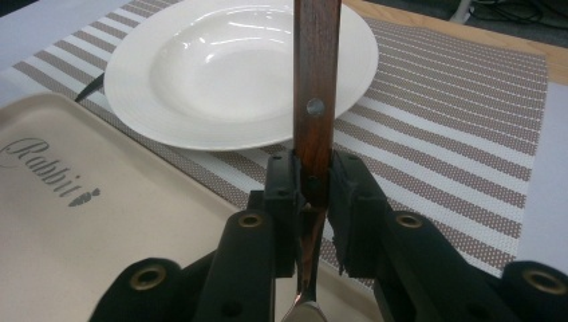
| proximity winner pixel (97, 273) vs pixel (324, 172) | pixel (324, 172) |
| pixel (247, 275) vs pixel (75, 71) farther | pixel (75, 71) |
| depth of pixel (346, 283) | 15 cm |
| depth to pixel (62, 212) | 19 cm |
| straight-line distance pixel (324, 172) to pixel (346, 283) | 8 cm |
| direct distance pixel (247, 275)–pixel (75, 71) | 32 cm |
